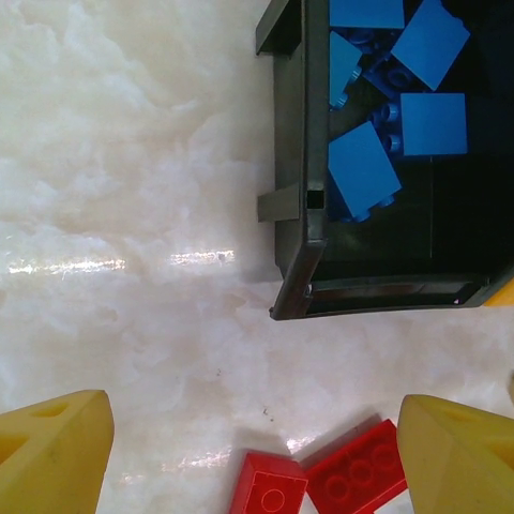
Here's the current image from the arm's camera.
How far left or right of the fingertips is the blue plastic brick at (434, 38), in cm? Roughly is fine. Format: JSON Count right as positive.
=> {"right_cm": 9}
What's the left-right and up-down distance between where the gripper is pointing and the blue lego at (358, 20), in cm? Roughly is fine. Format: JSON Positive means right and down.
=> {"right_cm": 5, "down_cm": -9}
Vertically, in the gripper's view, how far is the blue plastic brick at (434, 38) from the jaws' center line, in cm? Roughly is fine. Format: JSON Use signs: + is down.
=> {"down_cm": -8}
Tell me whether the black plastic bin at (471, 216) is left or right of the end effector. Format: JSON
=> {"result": "right"}
